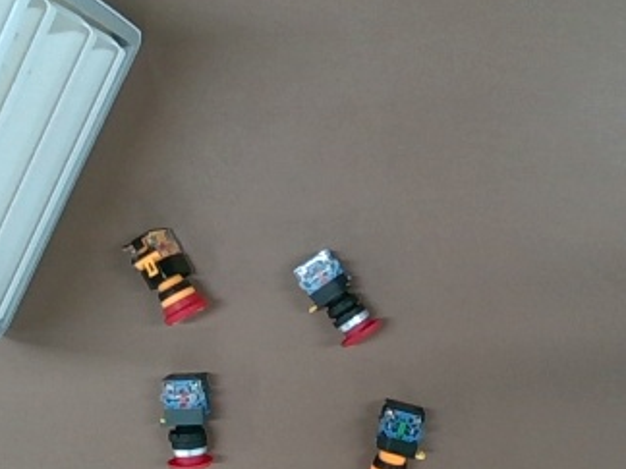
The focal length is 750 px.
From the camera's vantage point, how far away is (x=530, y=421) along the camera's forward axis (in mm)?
623

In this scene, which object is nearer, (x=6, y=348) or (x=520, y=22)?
(x=520, y=22)

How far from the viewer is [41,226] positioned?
0.62 m

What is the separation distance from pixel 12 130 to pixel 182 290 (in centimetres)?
18.6

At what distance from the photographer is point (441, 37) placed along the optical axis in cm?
61.2

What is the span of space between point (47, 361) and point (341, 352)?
255mm

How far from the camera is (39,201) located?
59.9 cm

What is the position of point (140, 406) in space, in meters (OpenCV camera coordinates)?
(-0.150, 0.149, 0.643)

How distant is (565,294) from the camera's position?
2.022 ft

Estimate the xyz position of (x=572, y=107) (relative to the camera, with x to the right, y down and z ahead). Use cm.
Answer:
(21.1, -10.3, 60.9)

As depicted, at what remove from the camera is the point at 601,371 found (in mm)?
618

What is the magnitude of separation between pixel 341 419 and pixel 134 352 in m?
0.19

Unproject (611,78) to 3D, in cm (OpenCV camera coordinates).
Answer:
(24.1, -12.6, 60.6)

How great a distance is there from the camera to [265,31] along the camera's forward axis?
62.0 centimetres

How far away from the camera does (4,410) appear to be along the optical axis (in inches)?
25.62

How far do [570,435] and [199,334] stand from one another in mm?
327

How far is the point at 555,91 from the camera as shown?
609 millimetres

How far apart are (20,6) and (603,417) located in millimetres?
533

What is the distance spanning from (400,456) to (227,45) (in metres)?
0.37
